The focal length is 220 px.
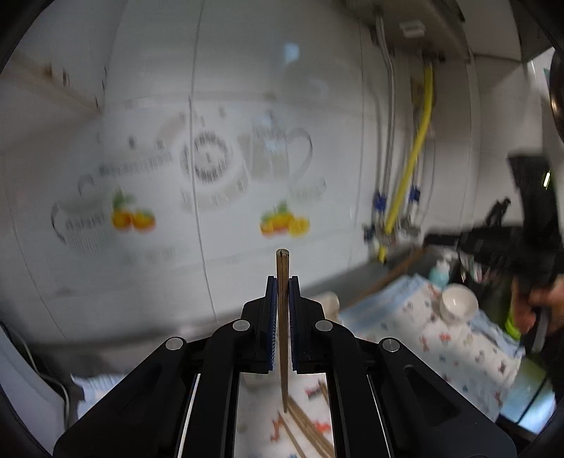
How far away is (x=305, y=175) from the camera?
36.0 centimetres

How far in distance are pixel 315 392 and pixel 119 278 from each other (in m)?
0.384

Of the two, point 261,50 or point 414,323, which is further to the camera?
point 414,323

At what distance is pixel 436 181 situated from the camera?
1.759 feet

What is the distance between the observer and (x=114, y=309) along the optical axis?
0.834 feet

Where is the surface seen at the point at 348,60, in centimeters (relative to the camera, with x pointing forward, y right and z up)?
(32.0, 12.6, 32.9)

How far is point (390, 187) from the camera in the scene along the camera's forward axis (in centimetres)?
49.8

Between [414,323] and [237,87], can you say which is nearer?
[237,87]

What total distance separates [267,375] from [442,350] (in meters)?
0.410

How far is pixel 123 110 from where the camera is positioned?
0.609 ft

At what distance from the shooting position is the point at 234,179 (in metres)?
0.301

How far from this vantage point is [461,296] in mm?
449

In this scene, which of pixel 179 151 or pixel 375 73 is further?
pixel 375 73

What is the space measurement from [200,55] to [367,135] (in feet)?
1.149

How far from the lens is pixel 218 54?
0.717ft

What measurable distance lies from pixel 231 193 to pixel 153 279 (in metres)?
0.179

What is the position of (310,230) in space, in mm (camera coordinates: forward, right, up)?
(406, 49, -5)
